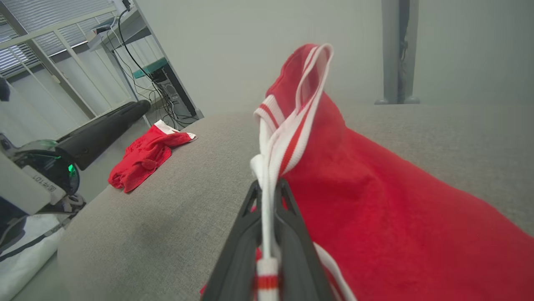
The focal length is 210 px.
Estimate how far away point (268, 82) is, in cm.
79.4
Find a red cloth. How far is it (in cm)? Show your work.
Location: (147, 153)
Opposite edges: (111, 184), (169, 134)
Size in pixels = √((169 − 111)² + (184 − 134)²) = 77 px
Actual size ≈ 15.1 cm
Distance = focal length × actual size ÷ size in pixels = 210 × 15.1 ÷ 77 = 41.2 cm
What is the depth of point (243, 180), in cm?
28.8
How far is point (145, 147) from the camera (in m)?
0.438
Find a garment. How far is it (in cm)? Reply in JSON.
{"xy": [419, 243], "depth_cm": 14.8}
